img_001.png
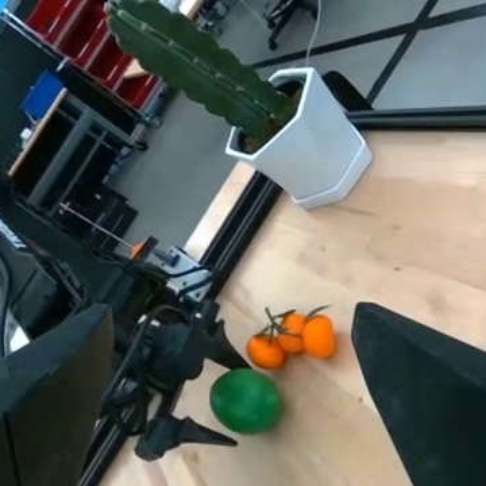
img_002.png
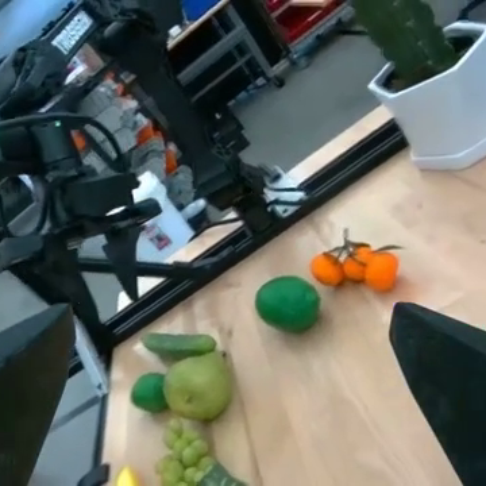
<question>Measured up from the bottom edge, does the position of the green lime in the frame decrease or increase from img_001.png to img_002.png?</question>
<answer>increase</answer>
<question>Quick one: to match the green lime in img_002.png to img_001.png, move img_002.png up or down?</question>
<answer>down</answer>
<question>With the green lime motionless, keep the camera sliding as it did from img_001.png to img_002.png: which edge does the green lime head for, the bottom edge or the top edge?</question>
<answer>the top edge</answer>
